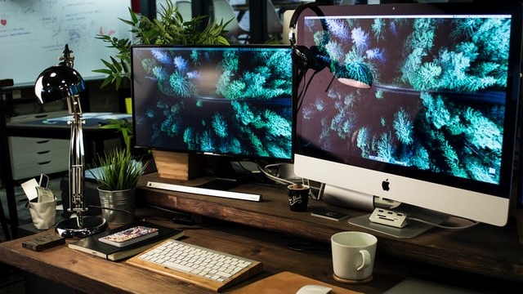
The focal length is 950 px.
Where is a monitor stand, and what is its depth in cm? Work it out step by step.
Location: (407, 229)
Opposite edges: (349, 223), (448, 217)
Apparent size = sqrt((448 - 349)^2 + (223 - 217)^2) = 99 px
True size: about 22.2 cm
Distance = focal length * true size / apparent size = 950 * 22.2 / 99 = 213.0 cm
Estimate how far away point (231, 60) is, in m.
2.417
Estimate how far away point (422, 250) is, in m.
2.004
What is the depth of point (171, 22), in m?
2.670
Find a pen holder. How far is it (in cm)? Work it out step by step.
Location: (42, 214)
Opposite edges: (35, 199), (46, 229)
Apparent size = sqrt((46 - 35)^2 + (229 - 199)^2) = 32 px
True size: about 8.7 cm
Distance = focal length * true size / apparent size = 950 * 8.7 / 32 = 258.3 cm
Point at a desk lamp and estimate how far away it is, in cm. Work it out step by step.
Location: (70, 91)
Opposite edges: (65, 46), (83, 235)
Apparent size = sqrt((83 - 65)^2 + (235 - 46)^2) = 190 px
True size: about 48.0 cm
Distance = focal length * true size / apparent size = 950 * 48.0 / 190 = 240.0 cm
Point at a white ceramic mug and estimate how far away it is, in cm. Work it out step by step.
Location: (353, 256)
Opposite edges: (353, 231), (353, 282)
Apparent size = 282 - 231 = 51 px
True size: about 10.9 cm
Distance = focal length * true size / apparent size = 950 * 10.9 / 51 = 203.0 cm
